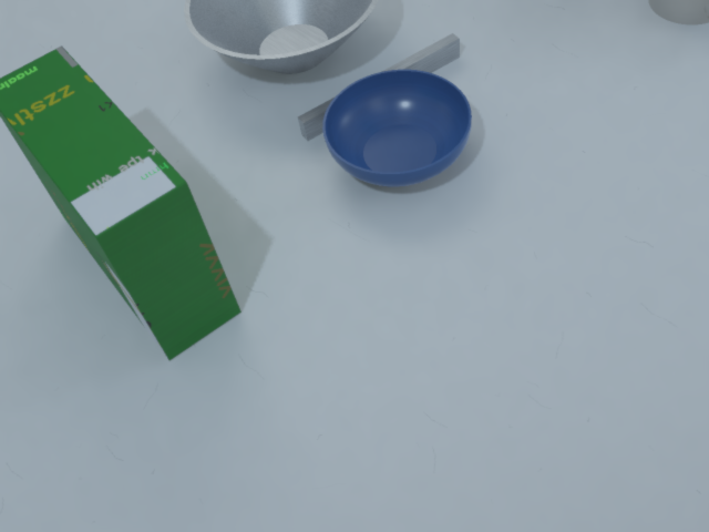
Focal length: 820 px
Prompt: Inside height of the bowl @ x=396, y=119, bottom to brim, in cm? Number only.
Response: 3

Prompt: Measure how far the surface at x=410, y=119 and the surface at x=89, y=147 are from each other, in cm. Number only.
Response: 25

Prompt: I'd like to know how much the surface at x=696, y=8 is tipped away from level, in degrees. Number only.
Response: 83

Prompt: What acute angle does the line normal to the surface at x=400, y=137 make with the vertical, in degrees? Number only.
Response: 0

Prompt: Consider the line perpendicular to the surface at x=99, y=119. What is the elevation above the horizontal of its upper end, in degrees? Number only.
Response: 90

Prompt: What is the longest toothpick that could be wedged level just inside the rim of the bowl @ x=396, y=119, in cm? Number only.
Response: 10

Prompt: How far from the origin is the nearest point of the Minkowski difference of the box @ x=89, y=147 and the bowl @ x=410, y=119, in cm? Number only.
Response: 11

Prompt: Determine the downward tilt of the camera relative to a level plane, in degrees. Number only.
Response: 53

